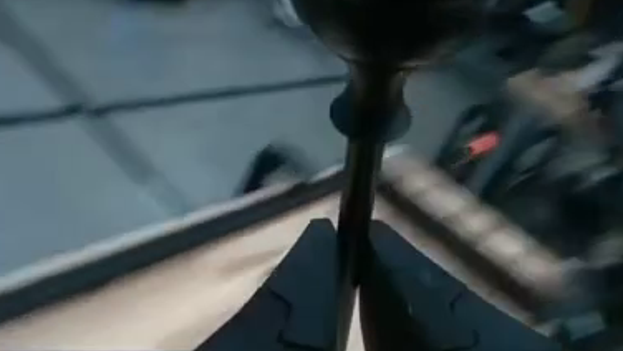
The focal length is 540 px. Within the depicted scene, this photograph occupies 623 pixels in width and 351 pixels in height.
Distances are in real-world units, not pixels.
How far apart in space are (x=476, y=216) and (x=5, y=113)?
1874mm

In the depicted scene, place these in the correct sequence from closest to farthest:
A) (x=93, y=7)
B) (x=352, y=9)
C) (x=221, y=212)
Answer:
(x=352, y=9), (x=221, y=212), (x=93, y=7)

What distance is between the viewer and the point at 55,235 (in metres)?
1.643

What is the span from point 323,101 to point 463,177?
1.129 metres

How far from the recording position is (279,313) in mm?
67

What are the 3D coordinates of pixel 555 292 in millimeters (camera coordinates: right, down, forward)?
(339, 162, 755)

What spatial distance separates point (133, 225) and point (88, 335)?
4.764 feet

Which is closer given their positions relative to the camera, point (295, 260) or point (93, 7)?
point (295, 260)

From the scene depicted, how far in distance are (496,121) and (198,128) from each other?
54.92 inches

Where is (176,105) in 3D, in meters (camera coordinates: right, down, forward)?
(-0.664, -0.346, 2.608)

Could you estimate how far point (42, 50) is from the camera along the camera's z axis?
253.1cm

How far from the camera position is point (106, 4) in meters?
3.309

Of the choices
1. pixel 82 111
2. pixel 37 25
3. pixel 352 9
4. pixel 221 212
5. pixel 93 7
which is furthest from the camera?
pixel 93 7

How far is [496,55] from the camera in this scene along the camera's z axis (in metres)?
4.810

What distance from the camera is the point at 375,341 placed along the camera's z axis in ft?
0.279

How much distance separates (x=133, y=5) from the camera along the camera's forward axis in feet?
11.342

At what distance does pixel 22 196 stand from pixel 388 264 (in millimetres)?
1895

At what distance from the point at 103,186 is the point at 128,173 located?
13.8cm

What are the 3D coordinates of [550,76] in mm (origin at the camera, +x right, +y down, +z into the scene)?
(913, -377, 2048)

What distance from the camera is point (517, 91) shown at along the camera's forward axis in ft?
6.392

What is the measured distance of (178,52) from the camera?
3138 millimetres

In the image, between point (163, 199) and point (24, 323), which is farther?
point (163, 199)

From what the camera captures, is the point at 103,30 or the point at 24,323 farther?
the point at 103,30
